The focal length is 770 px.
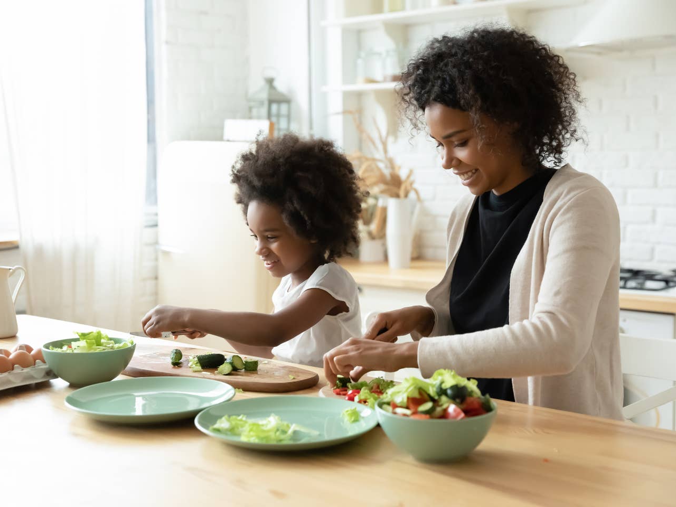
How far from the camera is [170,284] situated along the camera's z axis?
3.67m

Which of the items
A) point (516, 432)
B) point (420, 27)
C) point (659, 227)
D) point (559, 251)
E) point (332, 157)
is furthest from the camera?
point (420, 27)

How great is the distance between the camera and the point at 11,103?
10.0ft

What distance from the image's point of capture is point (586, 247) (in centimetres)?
136

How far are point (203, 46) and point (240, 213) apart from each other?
1.08 meters

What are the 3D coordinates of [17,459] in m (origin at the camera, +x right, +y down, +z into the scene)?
(-0.44, 0.28, 1.07)

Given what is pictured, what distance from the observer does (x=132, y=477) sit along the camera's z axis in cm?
99

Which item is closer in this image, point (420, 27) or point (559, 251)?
point (559, 251)

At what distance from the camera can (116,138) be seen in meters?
3.45

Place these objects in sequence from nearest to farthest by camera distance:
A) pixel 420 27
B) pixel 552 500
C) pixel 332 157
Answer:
pixel 552 500, pixel 332 157, pixel 420 27

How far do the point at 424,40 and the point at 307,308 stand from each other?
214 centimetres

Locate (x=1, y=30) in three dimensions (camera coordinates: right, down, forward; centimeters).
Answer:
(-132, -87, 302)

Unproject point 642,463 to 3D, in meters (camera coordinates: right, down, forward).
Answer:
(0.40, 0.28, 1.02)

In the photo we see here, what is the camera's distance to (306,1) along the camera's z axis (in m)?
3.92

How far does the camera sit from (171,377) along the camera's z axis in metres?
1.41

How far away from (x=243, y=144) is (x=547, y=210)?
2102 mm

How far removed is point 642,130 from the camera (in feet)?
10.1

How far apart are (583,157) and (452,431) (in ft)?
8.21

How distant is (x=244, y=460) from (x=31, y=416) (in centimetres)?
44

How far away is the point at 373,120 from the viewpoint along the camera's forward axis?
3777 millimetres

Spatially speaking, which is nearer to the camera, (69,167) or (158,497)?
(158,497)

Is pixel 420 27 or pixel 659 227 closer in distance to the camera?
pixel 659 227

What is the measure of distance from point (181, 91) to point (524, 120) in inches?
102
